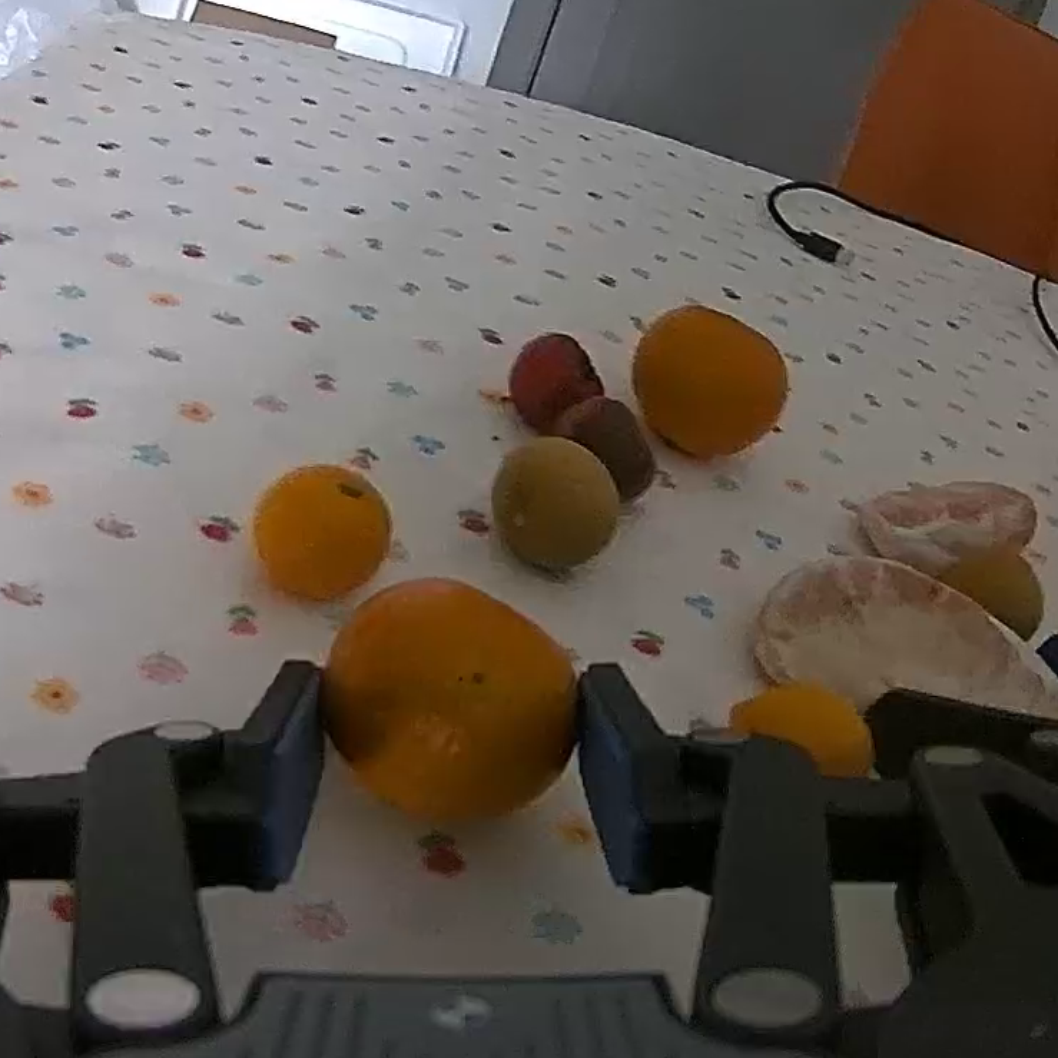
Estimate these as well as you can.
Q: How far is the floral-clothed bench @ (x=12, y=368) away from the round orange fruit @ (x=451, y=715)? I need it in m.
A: I get 0.144 m.
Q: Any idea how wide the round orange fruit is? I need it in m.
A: That'd be about 0.036 m.
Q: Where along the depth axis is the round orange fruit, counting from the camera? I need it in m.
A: It's about 0.137 m away.
